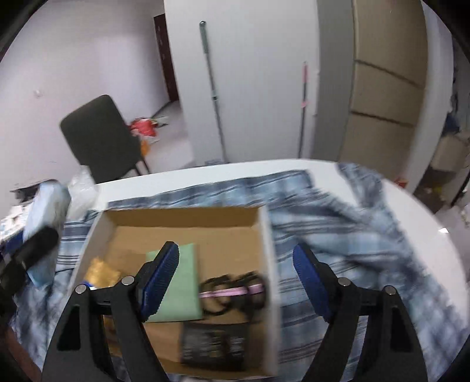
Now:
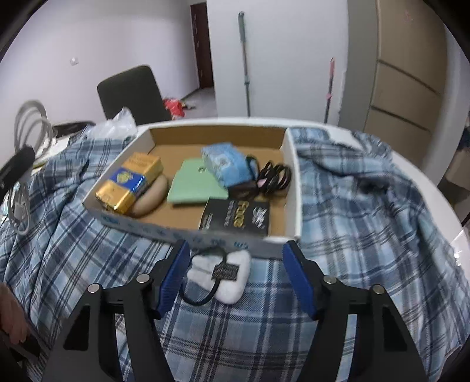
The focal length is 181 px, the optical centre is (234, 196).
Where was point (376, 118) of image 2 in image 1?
[357, 123]
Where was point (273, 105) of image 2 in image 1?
[245, 118]
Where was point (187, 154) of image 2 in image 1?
[151, 242]
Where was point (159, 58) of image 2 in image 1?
[124, 78]
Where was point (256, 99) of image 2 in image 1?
[226, 114]
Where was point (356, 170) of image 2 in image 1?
[346, 251]
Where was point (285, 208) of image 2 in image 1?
[264, 316]
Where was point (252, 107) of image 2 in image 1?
[223, 122]
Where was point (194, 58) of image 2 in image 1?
[161, 72]
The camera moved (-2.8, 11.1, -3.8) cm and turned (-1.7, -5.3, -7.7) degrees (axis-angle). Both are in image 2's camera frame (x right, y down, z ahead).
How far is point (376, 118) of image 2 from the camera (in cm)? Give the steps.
Match in image 1: (357, 123)
Lens distortion: too large to triangulate
Depth ≈ 63.2 cm
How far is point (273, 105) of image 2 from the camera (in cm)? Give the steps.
Match in image 1: (245, 118)
Lens distortion: too large to triangulate
Depth ≈ 118.6 cm
